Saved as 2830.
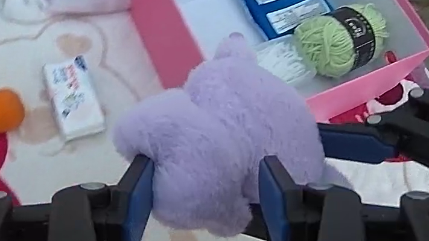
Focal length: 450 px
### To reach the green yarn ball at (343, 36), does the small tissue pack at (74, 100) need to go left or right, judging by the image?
right

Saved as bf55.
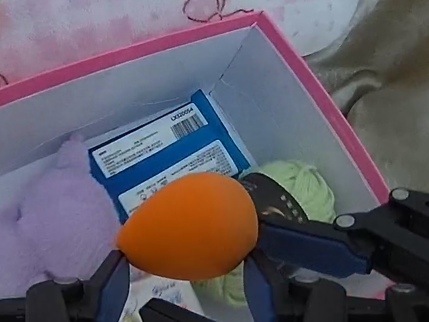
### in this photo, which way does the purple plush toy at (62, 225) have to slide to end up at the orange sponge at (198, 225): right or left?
right

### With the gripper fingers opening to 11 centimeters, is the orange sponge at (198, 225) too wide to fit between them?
no

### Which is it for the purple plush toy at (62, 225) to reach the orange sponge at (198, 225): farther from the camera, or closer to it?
closer

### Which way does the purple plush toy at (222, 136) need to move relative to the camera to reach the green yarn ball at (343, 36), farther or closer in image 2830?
farther

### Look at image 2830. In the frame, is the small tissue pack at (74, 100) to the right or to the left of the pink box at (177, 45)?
left

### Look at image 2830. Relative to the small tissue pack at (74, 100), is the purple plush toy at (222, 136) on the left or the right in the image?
right

